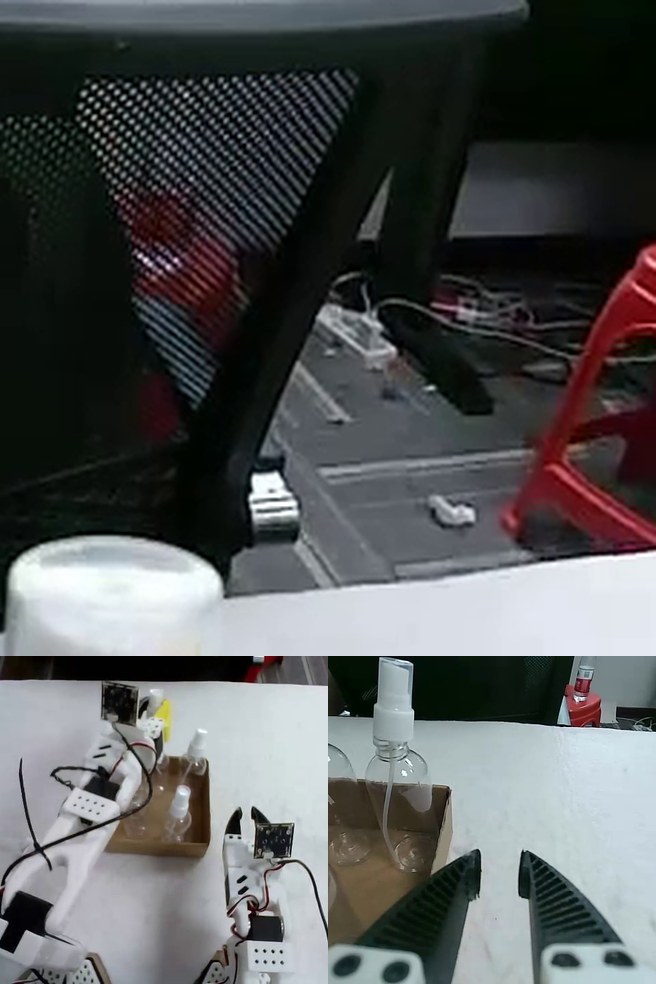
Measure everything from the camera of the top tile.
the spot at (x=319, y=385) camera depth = 1.8 m.
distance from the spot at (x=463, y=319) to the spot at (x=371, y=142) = 1.6 m.
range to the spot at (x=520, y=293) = 2.2 m.
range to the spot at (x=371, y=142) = 0.5 m.
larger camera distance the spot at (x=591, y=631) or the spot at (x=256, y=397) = The spot at (x=256, y=397).
